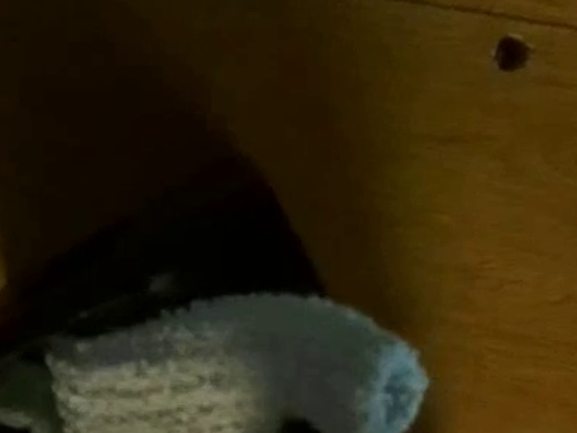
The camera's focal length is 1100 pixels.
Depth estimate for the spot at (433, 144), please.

31.3 cm

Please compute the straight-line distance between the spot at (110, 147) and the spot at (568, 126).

12.5 cm

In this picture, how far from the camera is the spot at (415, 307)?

31.8 cm

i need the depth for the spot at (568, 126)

31.5 cm

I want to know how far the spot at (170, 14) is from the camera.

30.5 cm

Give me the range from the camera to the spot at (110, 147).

30.7 cm

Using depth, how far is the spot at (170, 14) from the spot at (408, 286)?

10.0 cm

